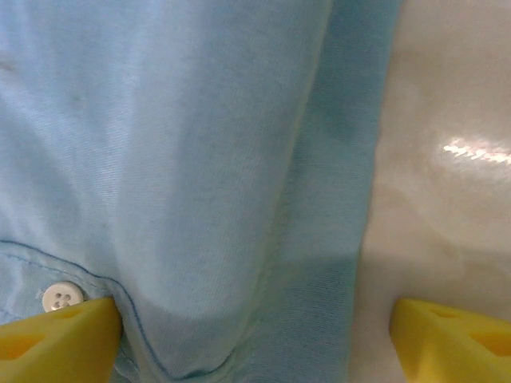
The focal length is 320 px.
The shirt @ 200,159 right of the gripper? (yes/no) no
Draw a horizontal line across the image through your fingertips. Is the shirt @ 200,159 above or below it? above
